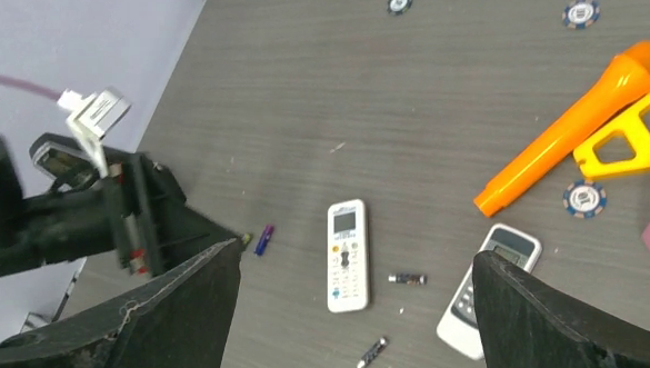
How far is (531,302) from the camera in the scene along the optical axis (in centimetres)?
9.3

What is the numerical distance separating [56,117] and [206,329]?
85.7 centimetres

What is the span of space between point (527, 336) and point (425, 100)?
541 mm

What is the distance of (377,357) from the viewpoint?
514 millimetres

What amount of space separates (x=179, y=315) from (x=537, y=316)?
7.3cm

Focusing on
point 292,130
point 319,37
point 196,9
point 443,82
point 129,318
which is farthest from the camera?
point 196,9

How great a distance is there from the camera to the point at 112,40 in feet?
2.98

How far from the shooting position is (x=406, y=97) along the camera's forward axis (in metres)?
0.63

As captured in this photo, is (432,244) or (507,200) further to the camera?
(432,244)

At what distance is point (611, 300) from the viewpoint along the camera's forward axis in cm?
41.7

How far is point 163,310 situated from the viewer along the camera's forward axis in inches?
3.76

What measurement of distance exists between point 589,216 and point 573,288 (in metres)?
0.07

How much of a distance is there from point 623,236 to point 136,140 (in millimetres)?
845

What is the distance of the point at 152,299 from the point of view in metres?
0.10

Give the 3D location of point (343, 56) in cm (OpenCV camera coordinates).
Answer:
(3.0, -18.9, 71.7)

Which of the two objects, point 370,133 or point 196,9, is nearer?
point 370,133

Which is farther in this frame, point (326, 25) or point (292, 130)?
point (326, 25)

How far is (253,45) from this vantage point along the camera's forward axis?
0.84 m

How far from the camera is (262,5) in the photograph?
0.87m

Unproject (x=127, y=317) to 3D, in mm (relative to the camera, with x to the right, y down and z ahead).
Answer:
(-35, 24, 88)

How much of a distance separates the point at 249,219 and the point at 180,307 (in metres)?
0.59

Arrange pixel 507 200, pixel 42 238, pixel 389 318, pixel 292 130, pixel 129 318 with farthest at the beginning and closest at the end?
pixel 292 130
pixel 389 318
pixel 507 200
pixel 42 238
pixel 129 318

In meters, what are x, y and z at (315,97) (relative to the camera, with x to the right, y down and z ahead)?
(-0.013, -0.127, 0.714)
